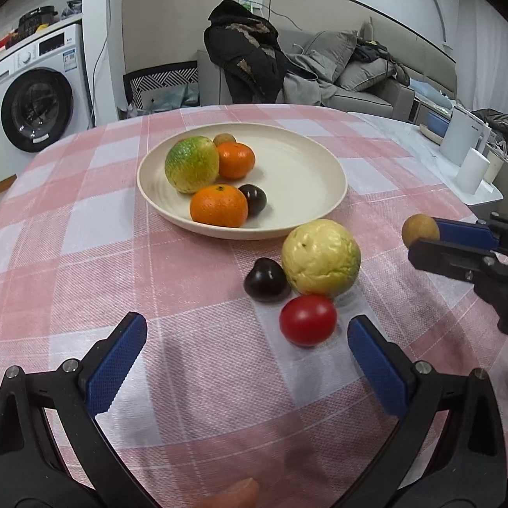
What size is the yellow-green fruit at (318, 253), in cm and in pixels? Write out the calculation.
Physical size ≈ 4.4 cm
Edges: (305, 223), (337, 294)
Apparent size = √((337 − 305)² + (294 − 223)²) = 78 px
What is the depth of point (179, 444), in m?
0.088
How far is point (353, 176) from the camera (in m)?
0.262
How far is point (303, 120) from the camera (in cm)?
38.7
